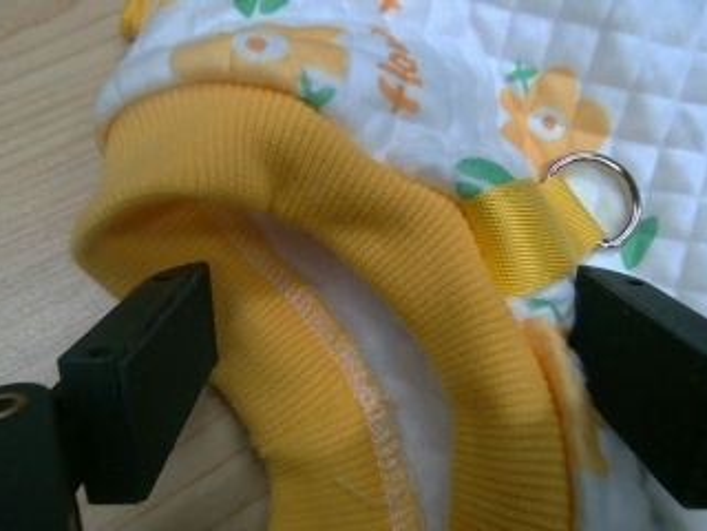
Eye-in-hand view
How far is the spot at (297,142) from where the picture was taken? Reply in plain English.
I'd estimate 80 mm.
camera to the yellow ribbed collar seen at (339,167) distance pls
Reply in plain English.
I'd estimate 81 mm.
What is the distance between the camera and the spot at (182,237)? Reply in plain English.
About 85 mm.
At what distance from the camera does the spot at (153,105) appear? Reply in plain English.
Depth: 83 mm.
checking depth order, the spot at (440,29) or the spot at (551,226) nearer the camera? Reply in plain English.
The spot at (551,226), by the look of it.
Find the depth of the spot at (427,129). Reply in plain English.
Approximately 88 mm.
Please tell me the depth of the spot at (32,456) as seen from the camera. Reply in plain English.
Maybe 48 mm.
